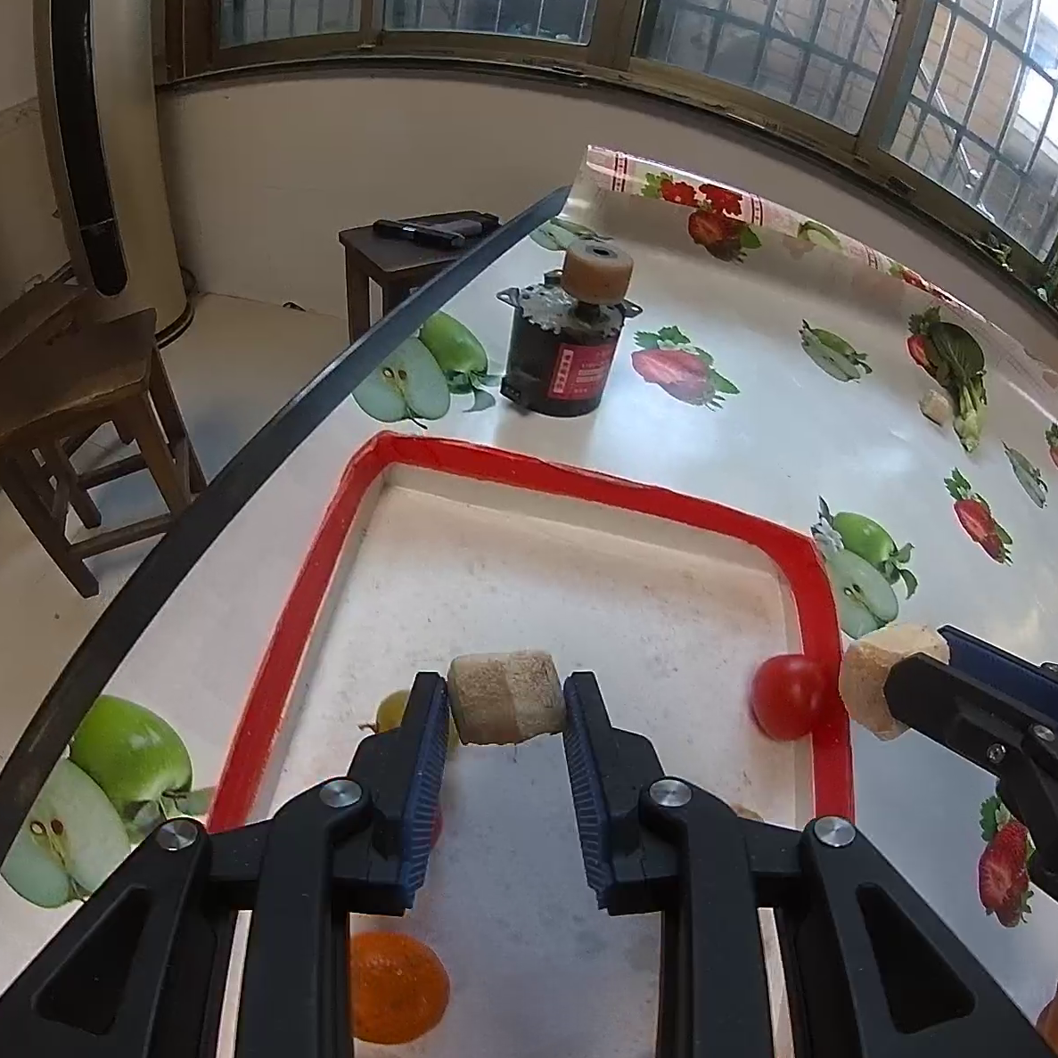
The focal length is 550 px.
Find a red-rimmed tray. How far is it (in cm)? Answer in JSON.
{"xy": [585, 483], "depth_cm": 22.4}
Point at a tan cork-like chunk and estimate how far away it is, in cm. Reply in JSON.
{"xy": [506, 694], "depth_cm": 11.3}
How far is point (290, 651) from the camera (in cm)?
16.9
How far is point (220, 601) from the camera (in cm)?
18.3
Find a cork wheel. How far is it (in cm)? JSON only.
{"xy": [597, 274], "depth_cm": 23.3}
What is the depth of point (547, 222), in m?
0.44
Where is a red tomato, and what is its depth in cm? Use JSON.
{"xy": [790, 694], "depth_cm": 18.0}
